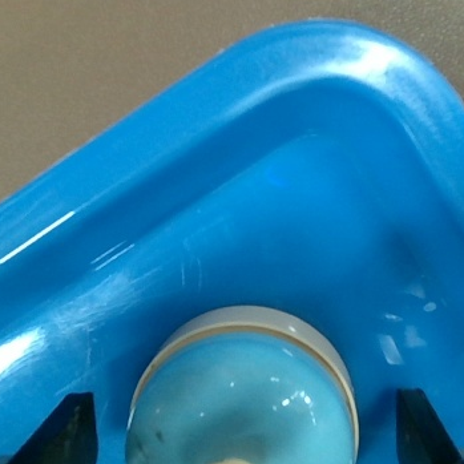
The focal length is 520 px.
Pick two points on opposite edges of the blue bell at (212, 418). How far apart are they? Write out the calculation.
True span: about 5.9 cm
Endpoints: (129, 418), (356, 418)
Span in pixels = 356 - 129 = 227 px
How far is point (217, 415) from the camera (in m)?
0.121
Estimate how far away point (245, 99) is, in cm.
11.2
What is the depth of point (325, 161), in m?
0.142
